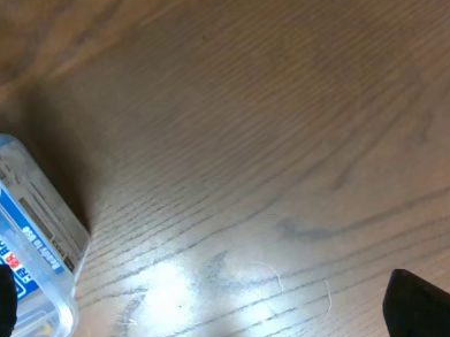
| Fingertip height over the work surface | 0.193 m |
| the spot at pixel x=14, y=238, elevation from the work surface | 0.093 m |
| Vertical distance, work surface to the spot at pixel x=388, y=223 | 0.000 m |
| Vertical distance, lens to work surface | 0.277 m |
